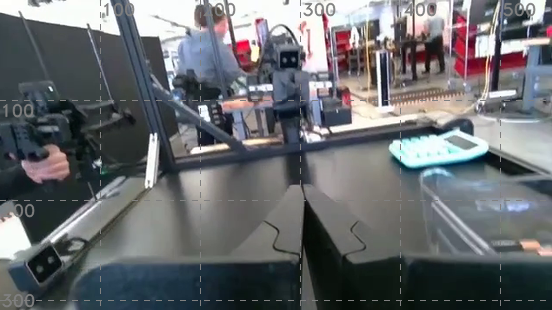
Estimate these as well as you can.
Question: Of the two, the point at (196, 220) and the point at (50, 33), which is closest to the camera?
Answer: point at (196, 220)

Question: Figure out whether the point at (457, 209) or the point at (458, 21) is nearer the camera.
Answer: point at (457, 209)

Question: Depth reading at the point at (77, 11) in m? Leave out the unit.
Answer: 3.1

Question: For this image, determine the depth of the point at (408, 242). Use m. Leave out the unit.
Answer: 0.4

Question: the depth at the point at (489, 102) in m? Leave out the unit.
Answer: 3.7

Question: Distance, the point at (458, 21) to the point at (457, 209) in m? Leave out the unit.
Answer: 4.9

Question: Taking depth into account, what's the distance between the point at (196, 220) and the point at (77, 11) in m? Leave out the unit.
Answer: 3.7

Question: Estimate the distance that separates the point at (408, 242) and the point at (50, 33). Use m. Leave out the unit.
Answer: 3.3

